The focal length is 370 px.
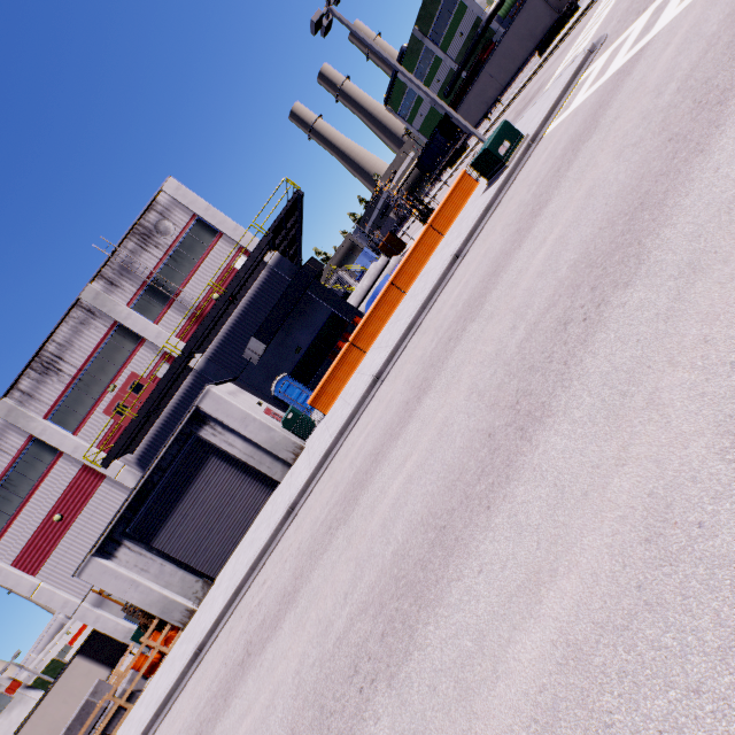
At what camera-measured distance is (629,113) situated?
23.5ft

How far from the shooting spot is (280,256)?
23.5 meters

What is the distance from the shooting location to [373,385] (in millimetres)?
12141

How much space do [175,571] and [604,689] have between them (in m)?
17.5

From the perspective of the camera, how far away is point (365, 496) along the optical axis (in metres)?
7.32

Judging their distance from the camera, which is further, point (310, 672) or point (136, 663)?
point (136, 663)

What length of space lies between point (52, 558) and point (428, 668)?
2771 cm

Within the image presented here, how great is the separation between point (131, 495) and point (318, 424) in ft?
26.5

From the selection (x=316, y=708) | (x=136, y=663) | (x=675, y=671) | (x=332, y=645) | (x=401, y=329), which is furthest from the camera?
(x=136, y=663)

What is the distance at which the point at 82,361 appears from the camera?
71.4 feet

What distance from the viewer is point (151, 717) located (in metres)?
11.1

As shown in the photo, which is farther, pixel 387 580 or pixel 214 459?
pixel 214 459

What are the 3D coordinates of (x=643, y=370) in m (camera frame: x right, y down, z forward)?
(2.49, 0.03, 3.31)

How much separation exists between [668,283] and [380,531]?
4.98 meters

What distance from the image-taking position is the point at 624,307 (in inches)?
159

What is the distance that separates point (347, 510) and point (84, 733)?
58.2ft

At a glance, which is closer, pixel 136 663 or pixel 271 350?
pixel 136 663

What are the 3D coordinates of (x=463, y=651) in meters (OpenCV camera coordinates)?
(0.84, 2.48, 3.21)

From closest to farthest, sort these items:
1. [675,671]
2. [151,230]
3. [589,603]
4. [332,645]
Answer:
[675,671], [589,603], [332,645], [151,230]

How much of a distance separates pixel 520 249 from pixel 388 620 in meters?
7.29

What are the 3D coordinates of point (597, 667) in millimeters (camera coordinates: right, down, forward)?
(1435, 1872, 2291)

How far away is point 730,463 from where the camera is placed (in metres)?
2.32

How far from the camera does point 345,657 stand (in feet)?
15.4
